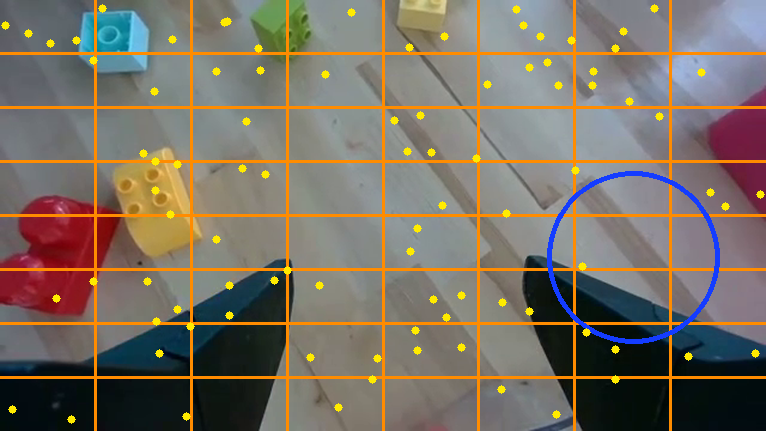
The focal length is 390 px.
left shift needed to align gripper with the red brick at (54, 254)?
Yep
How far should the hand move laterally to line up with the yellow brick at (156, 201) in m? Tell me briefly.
Should be 0.142 m left.
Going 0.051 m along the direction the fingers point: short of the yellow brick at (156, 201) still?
Yep
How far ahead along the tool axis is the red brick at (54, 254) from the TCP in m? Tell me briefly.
Close to 0.094 m.
